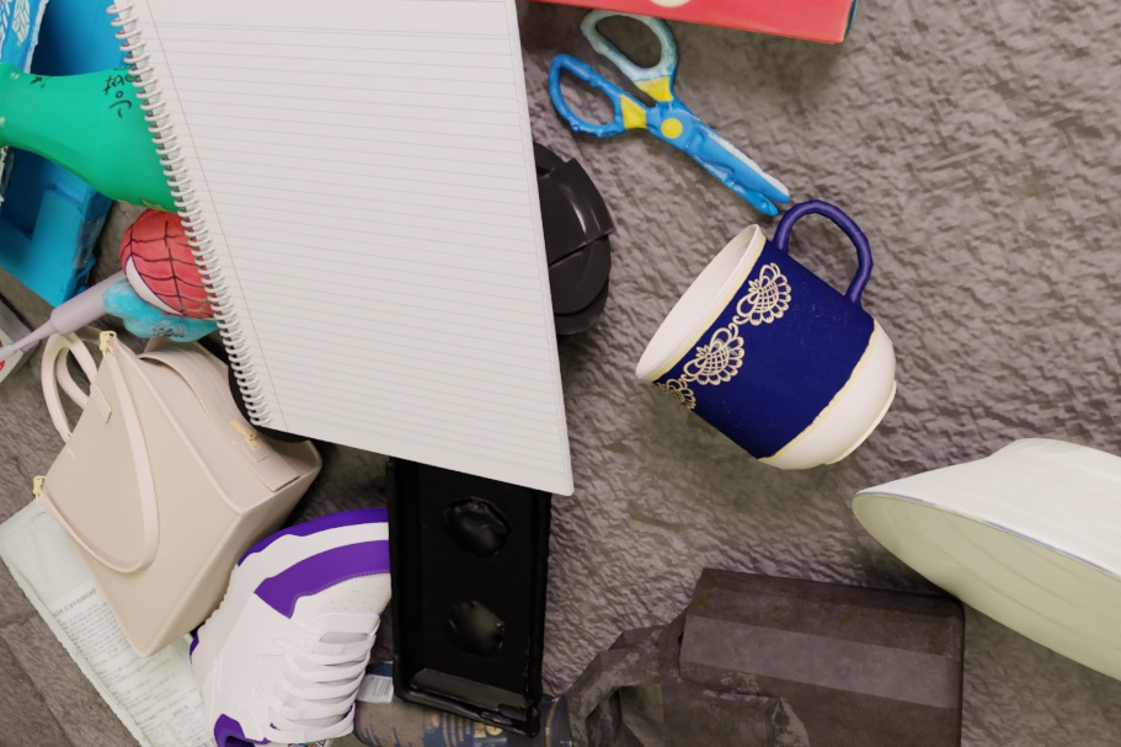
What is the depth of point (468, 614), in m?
0.607
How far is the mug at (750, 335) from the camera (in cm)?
50.2
